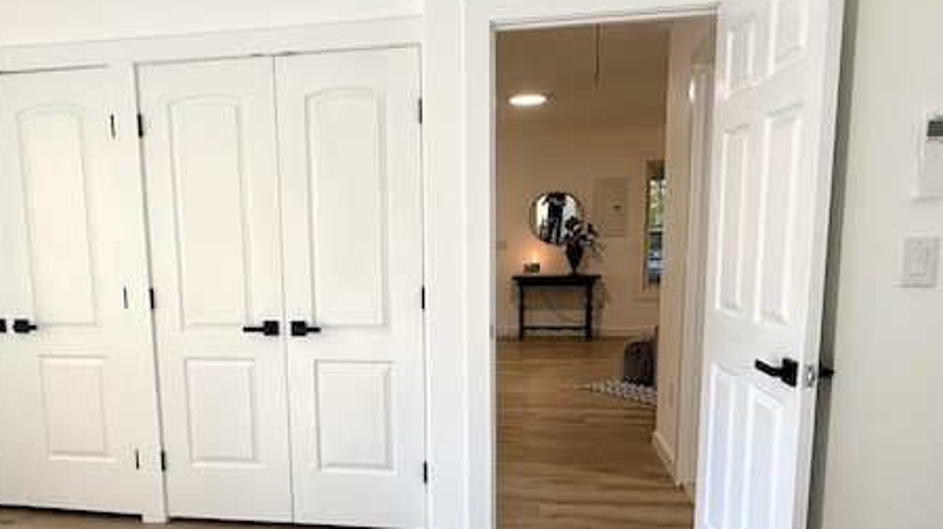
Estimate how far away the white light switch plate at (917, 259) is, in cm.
176.9
